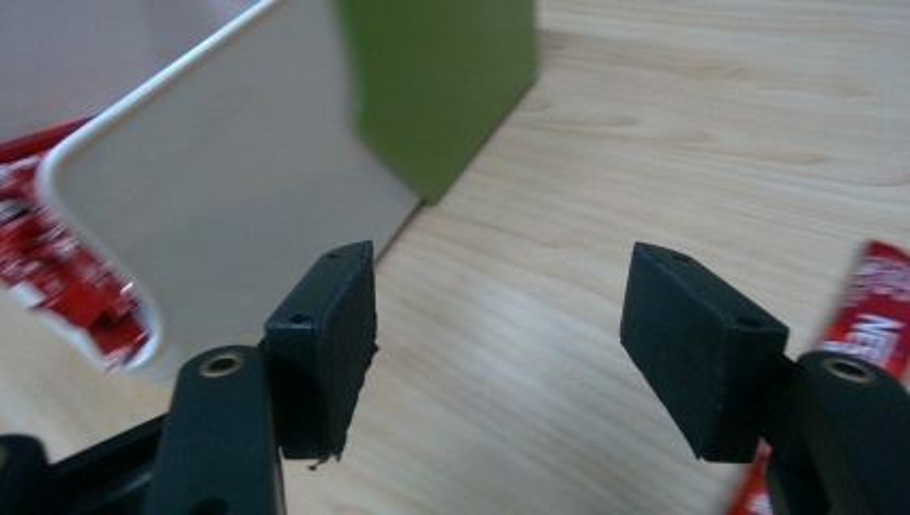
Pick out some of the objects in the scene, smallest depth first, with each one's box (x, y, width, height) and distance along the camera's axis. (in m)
- red snack packet: [0, 122, 148, 247], 0.134 m
- red snack packet: [728, 240, 182, 275], 0.147 m

